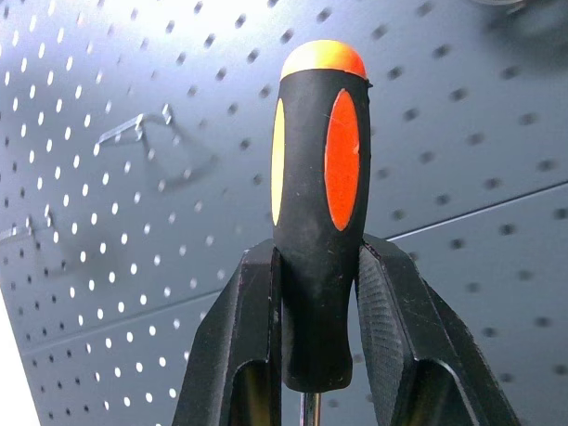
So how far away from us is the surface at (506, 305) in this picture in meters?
0.196 meters.
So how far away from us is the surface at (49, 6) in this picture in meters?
0.284 meters.
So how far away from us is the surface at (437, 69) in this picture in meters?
0.196 meters.
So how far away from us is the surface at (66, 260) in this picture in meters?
0.298 meters.
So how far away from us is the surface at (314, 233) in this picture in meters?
0.085 meters.
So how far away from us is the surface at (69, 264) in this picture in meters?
0.298 meters.
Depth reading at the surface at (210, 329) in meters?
0.067 meters.
